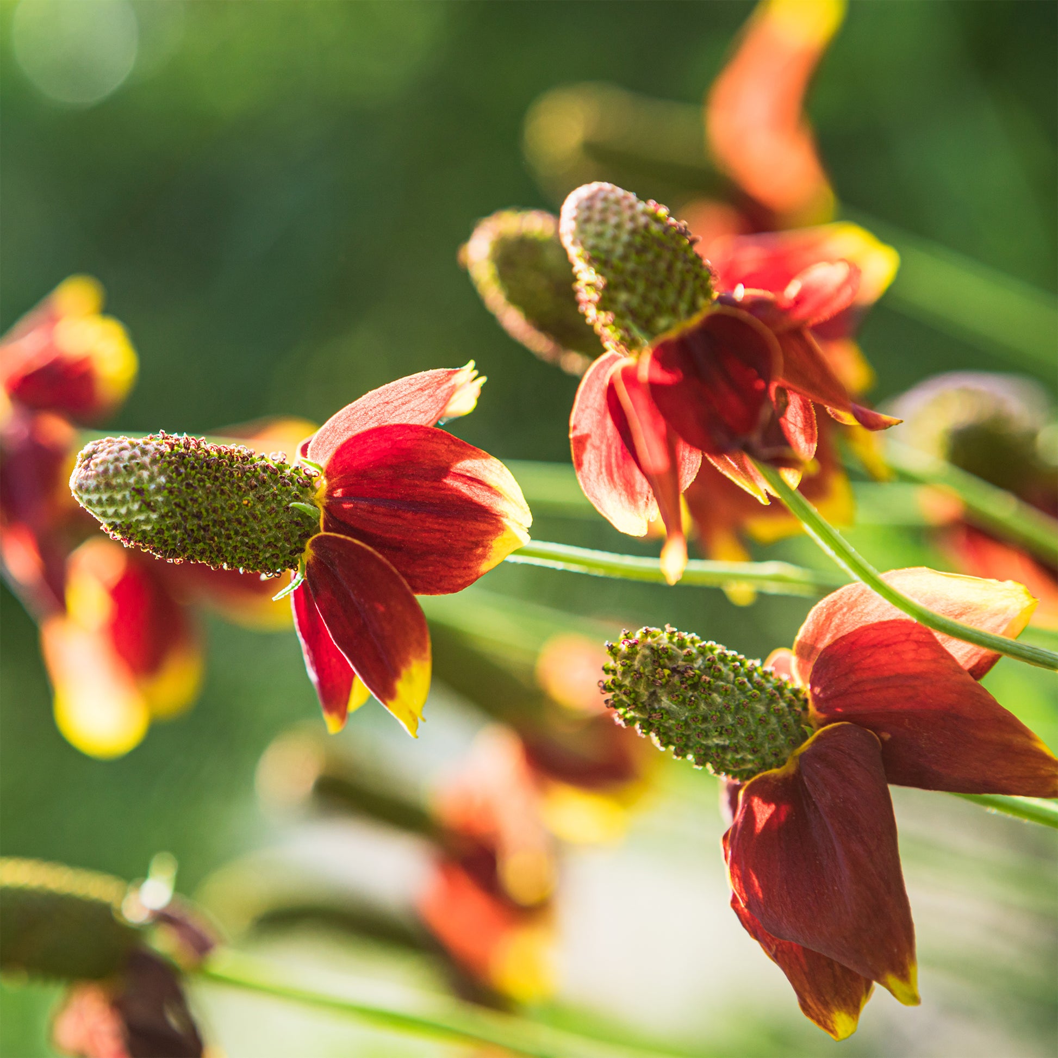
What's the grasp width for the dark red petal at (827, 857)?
about 1.6 centimeters
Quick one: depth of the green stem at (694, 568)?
about 15.5 centimeters
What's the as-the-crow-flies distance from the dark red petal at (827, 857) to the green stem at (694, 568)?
about 3.1 centimeters
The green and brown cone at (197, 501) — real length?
about 2.6 centimeters
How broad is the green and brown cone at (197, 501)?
about 1.2 centimeters
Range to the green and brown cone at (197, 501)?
about 15.7 centimeters
